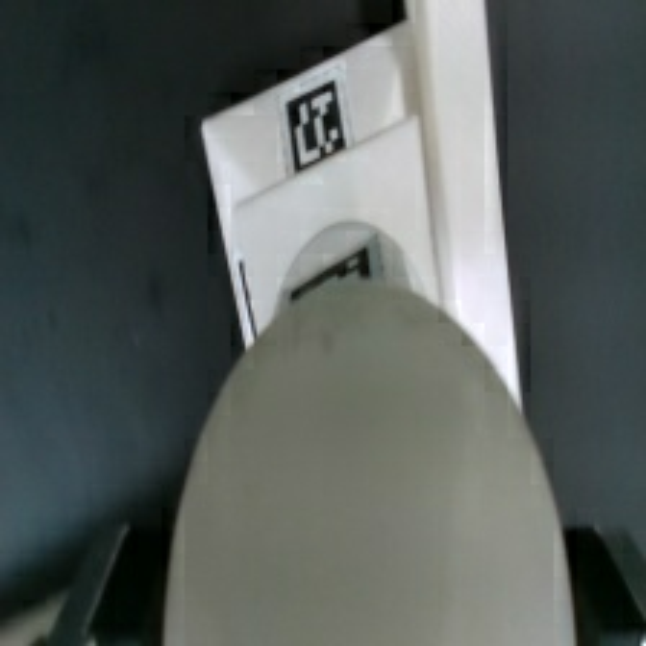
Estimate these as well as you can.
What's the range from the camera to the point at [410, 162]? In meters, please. 0.133
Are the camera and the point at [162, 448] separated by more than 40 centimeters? Nope
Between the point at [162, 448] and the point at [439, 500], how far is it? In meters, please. 0.170
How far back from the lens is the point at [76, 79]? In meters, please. 0.182
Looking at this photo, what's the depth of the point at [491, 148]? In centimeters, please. 16.5
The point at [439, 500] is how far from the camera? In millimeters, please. 68
